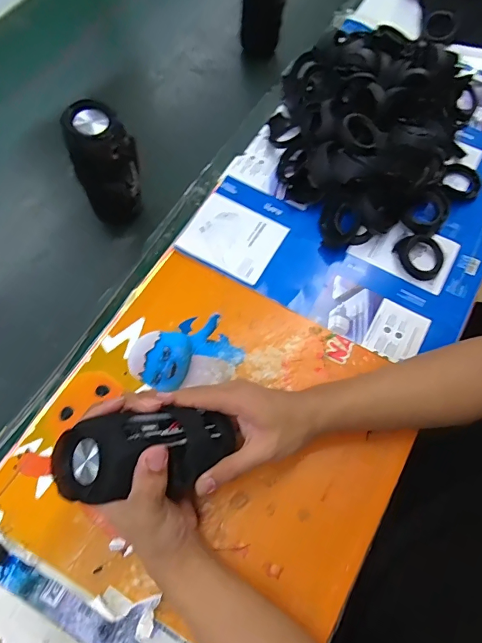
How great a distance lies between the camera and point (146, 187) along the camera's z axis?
82.7 cm

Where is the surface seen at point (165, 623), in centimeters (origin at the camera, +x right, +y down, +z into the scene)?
(-7.0, 28.4, 38.1)

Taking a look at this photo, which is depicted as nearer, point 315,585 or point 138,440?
point 138,440

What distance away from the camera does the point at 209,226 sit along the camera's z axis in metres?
0.58

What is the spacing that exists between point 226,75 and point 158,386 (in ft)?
1.83

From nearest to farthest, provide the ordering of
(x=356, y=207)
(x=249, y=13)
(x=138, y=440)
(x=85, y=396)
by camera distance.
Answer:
(x=138, y=440) < (x=85, y=396) < (x=356, y=207) < (x=249, y=13)

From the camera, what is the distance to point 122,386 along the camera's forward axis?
1.588ft

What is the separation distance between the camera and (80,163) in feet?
1.66

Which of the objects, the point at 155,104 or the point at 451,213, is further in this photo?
the point at 155,104

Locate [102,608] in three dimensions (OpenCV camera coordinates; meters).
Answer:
(-0.130, 0.271, 0.385)

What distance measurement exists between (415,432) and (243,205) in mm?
364

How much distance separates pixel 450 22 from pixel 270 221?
1.718ft

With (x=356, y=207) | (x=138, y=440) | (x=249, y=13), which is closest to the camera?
(x=138, y=440)

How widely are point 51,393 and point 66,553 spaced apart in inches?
6.73

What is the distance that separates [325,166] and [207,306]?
232 millimetres

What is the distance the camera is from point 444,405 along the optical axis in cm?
41.0

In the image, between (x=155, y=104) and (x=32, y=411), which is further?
(x=155, y=104)

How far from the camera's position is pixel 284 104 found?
0.67 m

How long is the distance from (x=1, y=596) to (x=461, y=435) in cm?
46.5

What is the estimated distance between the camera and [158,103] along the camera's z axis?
0.77 meters

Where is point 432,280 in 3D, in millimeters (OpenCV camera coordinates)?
(247, -52, 539)

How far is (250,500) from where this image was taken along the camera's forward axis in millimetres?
431

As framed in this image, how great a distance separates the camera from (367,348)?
0.51 m
